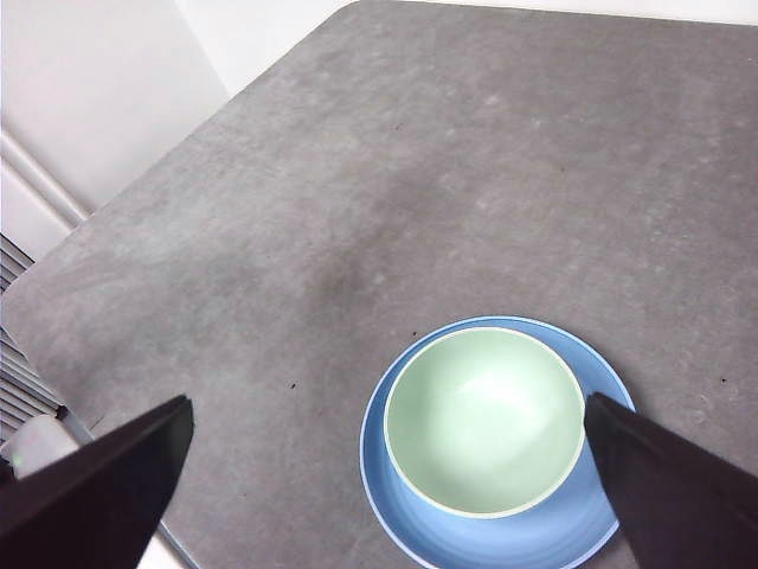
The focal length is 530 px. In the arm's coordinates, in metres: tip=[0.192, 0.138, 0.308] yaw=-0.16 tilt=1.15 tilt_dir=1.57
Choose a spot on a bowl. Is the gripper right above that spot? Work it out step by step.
Bowl: at (485, 420)
Going straight down, the gripper lands: below the image
Error right in the image ~ -0.013 m
Error up in the image ~ 0.142 m
Image right, in the arm's axes = (cos(yaw), sin(yaw)) = (cos(-0.16), sin(-0.16)) = (0.987, -0.159)
Image up, in the arm's axes = (-sin(yaw), cos(yaw)) = (0.159, 0.987)
Move = error right * image right + error up * image up = -0.013 * (0.987, -0.159) + 0.142 * (0.159, 0.987) = (0.010, 0.142) m
Target = tip + move = (0.192, 0.138) + (0.010, 0.142) = (0.202, 0.280) m
Length of the move = sqrt(0.010**2 + 0.142**2) = 0.142 m
Lined up (within 0.02 m)? 0.142 >= 0.02, so no
